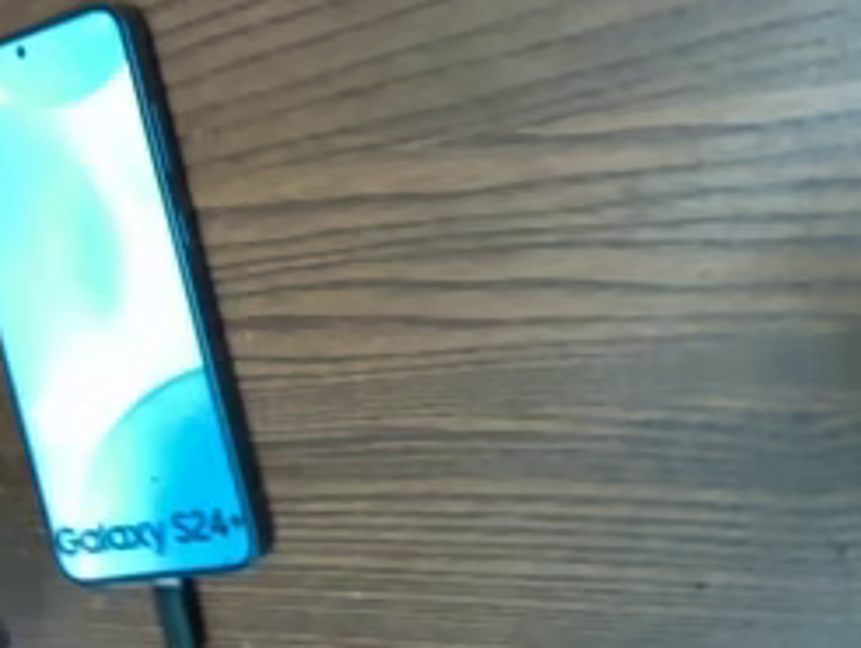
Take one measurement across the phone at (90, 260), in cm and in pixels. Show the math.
Actual size ≈ 15.9 cm
Opposite edges: (31, 30), (172, 575)
Size in pixels = √((172 - 31)² + (575 - 30)²) = 563 px
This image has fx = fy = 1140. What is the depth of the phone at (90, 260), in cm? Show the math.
Depth = focal length · actual size / size in pixels = 1140 · 15.9 / 563 = 32.2 cm
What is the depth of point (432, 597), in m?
0.303
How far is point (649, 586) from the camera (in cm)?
28.1
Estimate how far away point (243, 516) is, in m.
0.312
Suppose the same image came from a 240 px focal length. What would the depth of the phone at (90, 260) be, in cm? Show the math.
Depth = focal length · actual size / size in pixels = 240 · 15.9 / 563 = 6.8 cm
